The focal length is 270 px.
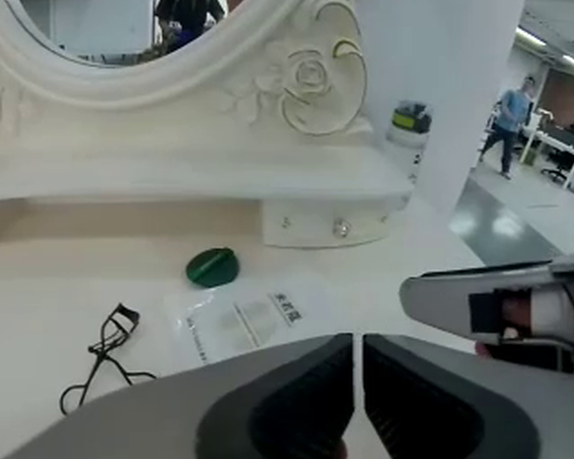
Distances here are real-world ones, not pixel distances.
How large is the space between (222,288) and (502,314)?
251mm

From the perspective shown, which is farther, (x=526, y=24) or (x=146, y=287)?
(x=526, y=24)

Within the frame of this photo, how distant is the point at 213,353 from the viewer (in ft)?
0.75

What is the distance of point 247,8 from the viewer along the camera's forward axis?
10.21 inches

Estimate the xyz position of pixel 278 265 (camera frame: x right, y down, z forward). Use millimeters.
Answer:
(-11, 41, 317)

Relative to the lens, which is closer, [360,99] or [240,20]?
[240,20]

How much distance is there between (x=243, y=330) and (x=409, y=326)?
0.16 metres

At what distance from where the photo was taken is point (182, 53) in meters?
0.28

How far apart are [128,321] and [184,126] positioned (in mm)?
238

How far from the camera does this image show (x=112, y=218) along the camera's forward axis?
368 millimetres

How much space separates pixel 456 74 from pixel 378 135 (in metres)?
0.18

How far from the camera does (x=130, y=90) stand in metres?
0.30

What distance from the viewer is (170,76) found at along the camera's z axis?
29.6cm

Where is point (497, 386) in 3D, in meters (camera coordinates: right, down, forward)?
(0.055, 0.046, 0.056)

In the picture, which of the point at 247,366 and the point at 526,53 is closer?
the point at 247,366

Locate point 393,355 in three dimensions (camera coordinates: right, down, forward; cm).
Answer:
(3.4, 4.4, 8.5)

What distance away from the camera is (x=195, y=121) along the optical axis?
0.34 m

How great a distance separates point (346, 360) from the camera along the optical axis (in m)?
0.10

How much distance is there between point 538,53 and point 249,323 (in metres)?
5.66

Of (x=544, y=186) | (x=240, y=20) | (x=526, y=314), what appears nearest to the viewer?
(x=526, y=314)

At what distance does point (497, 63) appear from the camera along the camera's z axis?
349 millimetres

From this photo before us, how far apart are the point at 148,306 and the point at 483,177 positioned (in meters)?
3.62

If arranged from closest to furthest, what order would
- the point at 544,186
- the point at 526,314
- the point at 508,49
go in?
the point at 526,314 → the point at 508,49 → the point at 544,186
